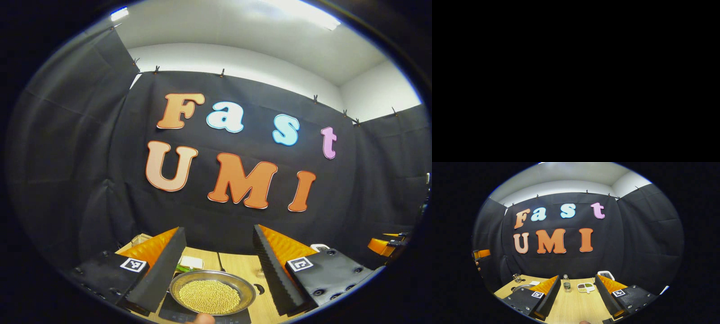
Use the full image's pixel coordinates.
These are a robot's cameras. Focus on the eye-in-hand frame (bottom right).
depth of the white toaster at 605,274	57 centimetres
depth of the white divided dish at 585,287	57 centimetres
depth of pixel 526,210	71 centimetres
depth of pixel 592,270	82 centimetres
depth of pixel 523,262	73 centimetres
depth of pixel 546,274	76 centimetres
